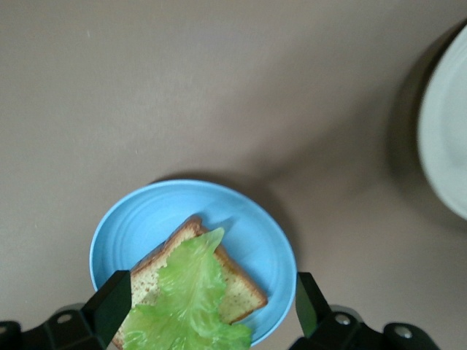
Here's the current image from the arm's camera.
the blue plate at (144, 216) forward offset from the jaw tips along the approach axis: 10.6 cm
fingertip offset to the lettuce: 3.4 cm left, 7.9 cm down, 7.8 cm forward
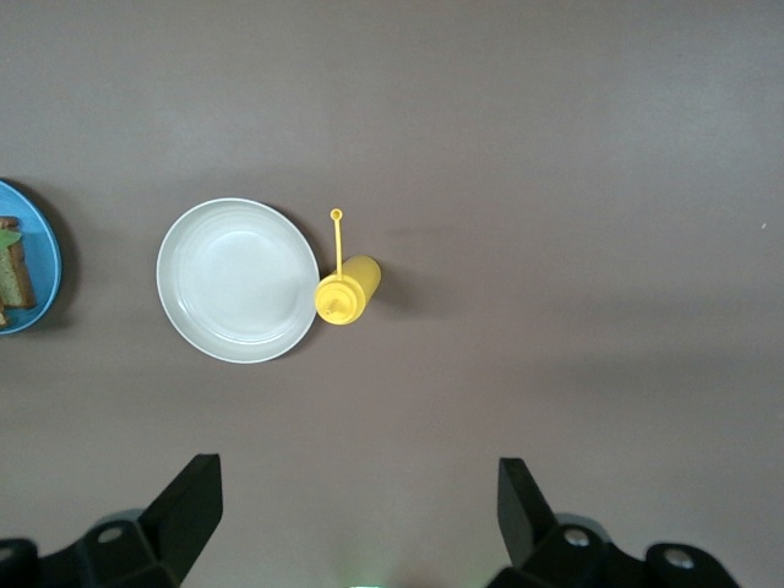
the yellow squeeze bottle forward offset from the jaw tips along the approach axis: 26.1 cm
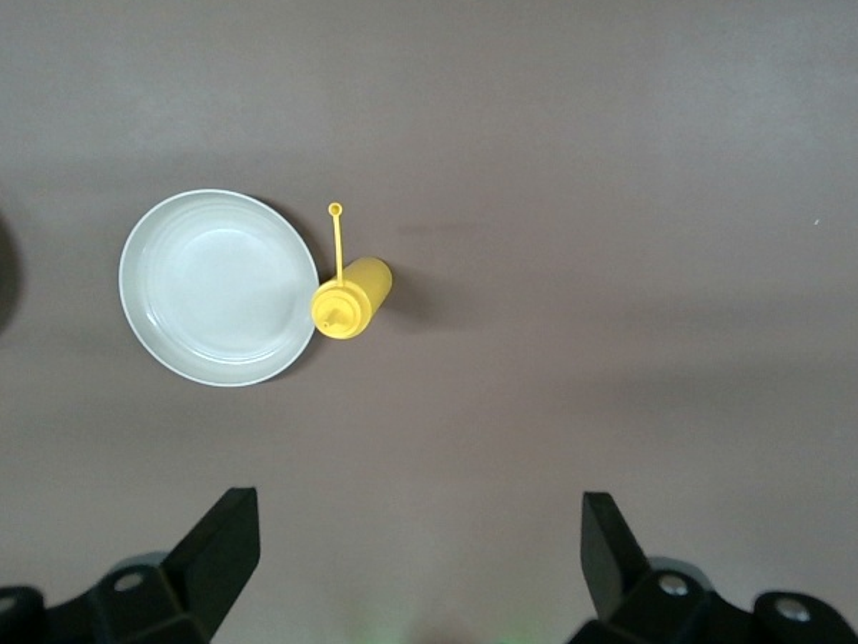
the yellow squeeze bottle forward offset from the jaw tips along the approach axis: 25.8 cm
